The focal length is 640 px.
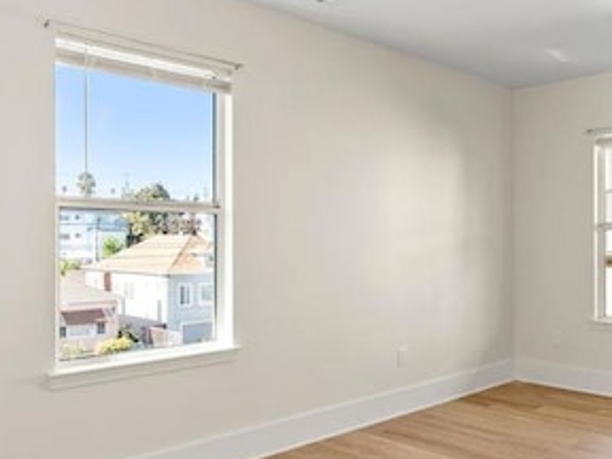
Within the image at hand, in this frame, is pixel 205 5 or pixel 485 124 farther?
pixel 485 124

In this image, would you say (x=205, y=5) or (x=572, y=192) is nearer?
(x=205, y=5)

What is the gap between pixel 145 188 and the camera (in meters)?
3.25

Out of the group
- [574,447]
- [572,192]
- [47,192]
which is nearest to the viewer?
[47,192]

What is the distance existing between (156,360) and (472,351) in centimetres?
269

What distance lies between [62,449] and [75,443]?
0.06 meters

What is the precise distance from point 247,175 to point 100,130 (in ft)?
2.54

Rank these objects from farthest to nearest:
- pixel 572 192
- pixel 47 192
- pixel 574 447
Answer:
pixel 572 192 → pixel 574 447 → pixel 47 192

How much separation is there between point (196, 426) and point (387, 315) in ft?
4.96

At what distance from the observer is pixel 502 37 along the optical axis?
398 centimetres

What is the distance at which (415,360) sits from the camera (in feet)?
14.6

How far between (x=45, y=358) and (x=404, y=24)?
8.66ft

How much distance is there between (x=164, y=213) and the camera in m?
3.32

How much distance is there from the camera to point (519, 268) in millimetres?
5291

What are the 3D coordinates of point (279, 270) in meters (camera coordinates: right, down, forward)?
(-0.13, 0.24, 3.69)

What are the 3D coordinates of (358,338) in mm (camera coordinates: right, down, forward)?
(352, 707, 4096)

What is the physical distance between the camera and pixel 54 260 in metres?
2.94

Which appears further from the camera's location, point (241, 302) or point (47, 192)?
point (241, 302)

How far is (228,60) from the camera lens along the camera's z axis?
3.49 meters

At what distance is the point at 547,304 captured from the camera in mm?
5053

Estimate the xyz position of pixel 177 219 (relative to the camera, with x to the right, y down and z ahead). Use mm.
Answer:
(-630, -45, 3372)

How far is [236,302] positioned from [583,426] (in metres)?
2.33

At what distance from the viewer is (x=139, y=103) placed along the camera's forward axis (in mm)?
3257
